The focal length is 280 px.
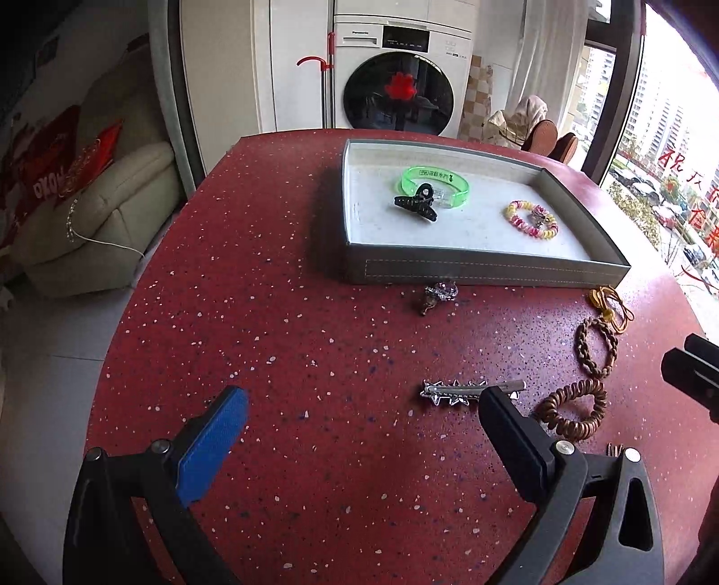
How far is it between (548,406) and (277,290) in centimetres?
19.5

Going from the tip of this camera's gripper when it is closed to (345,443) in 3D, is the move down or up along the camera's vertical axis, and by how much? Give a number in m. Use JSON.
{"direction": "down", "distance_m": 0.035}

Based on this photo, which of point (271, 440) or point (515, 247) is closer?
point (271, 440)

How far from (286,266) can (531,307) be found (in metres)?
0.20

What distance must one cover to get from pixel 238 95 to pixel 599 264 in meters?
1.06

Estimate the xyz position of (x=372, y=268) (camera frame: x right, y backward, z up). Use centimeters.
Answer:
(0.7, -18.1, 2.6)

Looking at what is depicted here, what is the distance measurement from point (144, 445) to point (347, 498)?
127mm

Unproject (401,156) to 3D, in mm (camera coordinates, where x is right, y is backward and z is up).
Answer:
(49, -308, 189)

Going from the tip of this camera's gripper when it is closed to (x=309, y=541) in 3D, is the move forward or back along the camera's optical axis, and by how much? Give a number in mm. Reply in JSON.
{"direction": "back", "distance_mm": 33}

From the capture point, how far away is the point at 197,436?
0.230 feet

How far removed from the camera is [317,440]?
5.18 inches

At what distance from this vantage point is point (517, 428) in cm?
7.6

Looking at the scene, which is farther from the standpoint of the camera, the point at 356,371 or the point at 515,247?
the point at 515,247

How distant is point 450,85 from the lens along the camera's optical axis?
2.975 feet

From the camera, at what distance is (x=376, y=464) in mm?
124

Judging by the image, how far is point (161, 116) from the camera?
2.236 ft

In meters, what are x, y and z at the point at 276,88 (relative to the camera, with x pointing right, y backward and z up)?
(-0.375, -0.888, 0.958)

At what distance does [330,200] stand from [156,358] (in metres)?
0.22

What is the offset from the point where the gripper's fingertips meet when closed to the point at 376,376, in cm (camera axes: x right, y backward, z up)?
(0.8, -2.4, -0.5)

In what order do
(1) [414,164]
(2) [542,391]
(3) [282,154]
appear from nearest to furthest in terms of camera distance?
(2) [542,391], (1) [414,164], (3) [282,154]

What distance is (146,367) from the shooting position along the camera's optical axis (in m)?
0.15

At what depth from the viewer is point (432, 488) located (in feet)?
0.38

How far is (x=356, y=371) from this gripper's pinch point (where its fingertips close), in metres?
0.03

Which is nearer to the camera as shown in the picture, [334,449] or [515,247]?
[334,449]

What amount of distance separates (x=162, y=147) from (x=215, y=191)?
86.8cm

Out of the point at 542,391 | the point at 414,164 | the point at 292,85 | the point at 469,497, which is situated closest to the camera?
the point at 469,497

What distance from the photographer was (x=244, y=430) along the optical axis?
132mm
